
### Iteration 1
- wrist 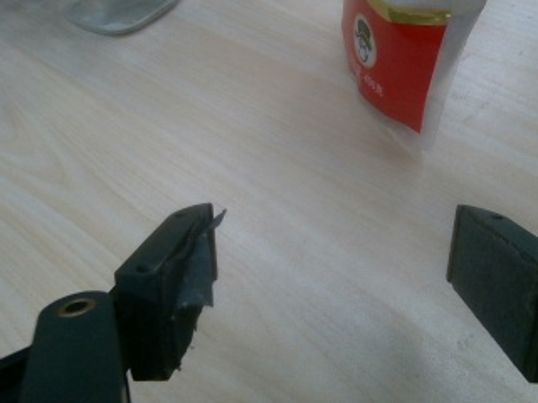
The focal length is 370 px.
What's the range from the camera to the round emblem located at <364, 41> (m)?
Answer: 0.155

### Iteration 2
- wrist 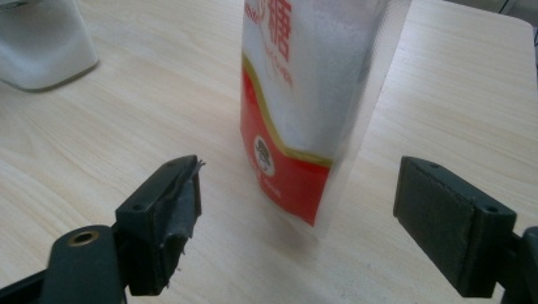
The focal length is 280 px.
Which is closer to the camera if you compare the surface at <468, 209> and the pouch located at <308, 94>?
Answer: surface at <468, 209>
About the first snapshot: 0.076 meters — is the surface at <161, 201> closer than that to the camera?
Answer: No
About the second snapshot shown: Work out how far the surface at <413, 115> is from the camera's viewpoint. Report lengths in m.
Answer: 0.239
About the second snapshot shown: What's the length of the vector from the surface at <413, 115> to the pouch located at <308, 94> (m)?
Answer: 0.177
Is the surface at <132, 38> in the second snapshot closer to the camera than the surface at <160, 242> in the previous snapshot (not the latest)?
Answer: No
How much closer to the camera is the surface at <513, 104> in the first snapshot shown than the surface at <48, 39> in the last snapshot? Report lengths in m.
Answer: 0.040
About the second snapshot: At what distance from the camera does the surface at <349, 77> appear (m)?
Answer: 0.086
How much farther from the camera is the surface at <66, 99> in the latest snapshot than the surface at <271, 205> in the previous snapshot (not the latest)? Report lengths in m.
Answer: 0.070
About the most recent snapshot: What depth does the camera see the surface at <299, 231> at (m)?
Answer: 0.163
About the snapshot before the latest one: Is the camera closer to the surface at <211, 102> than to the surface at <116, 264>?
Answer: No
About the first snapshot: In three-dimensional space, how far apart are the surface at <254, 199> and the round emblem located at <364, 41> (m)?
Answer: 0.084
